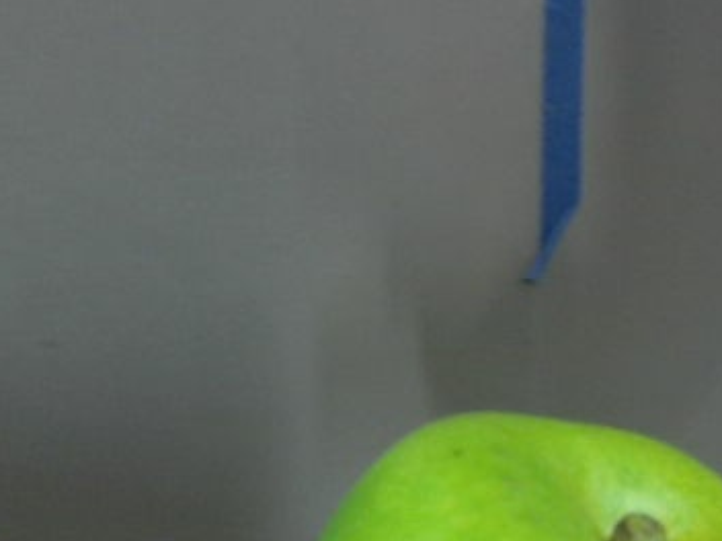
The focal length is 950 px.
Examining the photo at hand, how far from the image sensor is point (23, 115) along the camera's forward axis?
8.04 inches

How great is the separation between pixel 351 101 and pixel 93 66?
0.053 m

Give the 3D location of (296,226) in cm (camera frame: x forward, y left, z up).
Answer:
(20.8, 1.4, 1.0)

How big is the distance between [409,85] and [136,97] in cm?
5.7

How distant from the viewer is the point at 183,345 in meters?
0.209

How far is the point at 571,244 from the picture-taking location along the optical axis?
21.1cm

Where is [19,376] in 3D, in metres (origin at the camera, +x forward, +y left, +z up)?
(0.208, 0.070, -0.022)

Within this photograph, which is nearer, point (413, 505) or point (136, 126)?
point (413, 505)

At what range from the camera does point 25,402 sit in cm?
20.9

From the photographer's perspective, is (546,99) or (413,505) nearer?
(413,505)

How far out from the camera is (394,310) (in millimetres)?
210

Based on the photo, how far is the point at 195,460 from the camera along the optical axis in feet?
0.693

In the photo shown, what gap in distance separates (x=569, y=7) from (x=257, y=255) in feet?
0.288

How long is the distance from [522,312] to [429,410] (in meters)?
0.030

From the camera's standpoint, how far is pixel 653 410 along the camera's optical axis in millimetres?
215

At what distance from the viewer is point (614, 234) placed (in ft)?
0.694

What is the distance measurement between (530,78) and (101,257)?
0.327 feet

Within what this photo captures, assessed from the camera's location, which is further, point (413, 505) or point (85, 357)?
point (85, 357)

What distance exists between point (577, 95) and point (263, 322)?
8.6 cm

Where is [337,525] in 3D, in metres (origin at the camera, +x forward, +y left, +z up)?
(0.149, 0.003, -0.039)

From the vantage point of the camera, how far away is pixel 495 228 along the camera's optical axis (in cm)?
21.0
